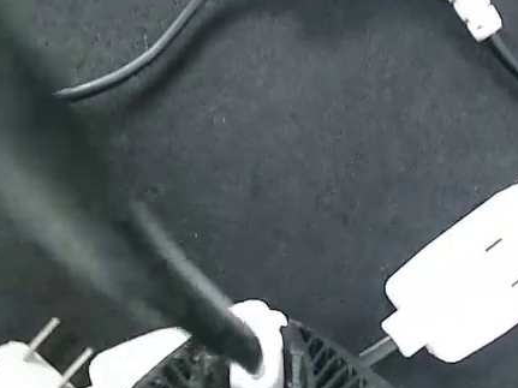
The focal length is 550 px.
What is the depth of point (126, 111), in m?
0.164
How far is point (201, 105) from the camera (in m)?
0.165
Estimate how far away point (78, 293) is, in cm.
16.1
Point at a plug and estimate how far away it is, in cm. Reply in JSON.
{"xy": [513, 254], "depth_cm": 14.5}
